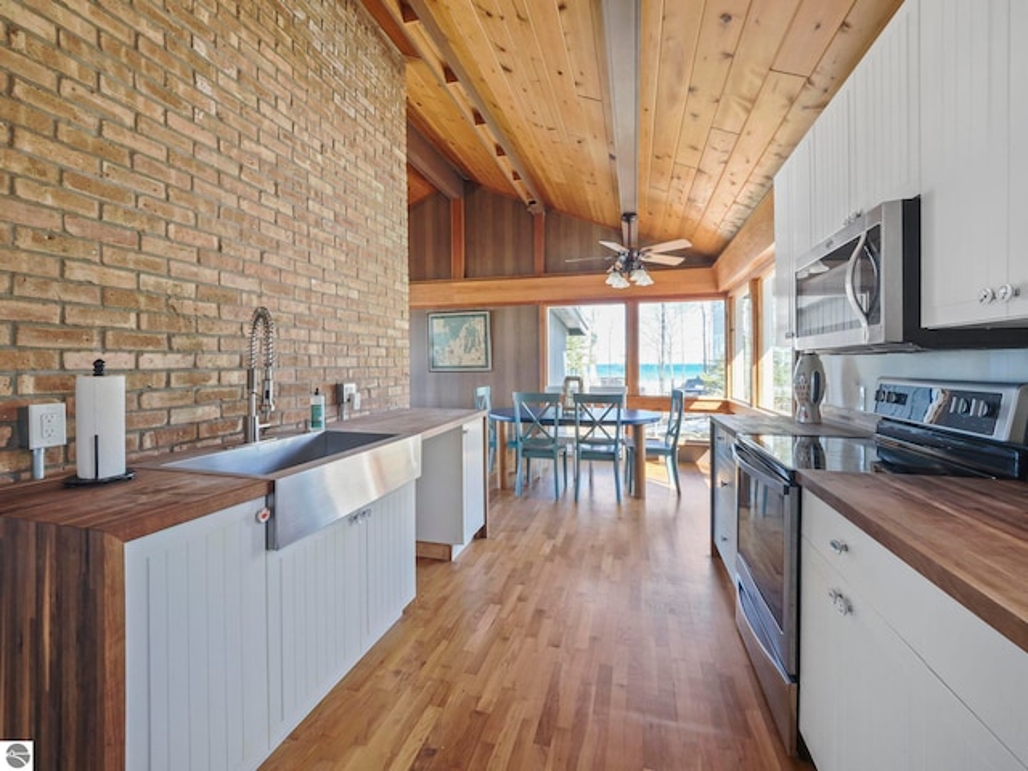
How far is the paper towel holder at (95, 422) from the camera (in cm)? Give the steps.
Opposite edges: (96, 358), (107, 483)
True size ~ 30.5 cm
Size in pixels = sqrt((107 - 96)**2 + (483 - 358)**2) = 125 px
Focal length ~ 470 px
Depth = focal length * true size / size in pixels = 470 * 30.5 / 125 = 114.7 cm
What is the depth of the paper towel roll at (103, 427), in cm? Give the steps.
Opposite edges: (100, 359), (101, 480)
True size ~ 29.4 cm
Size in pixels = sqrt((101 - 100)**2 + (480 - 359)**2) = 121 px
Depth = focal length * true size / size in pixels = 470 * 29.4 / 121 = 114.2 cm
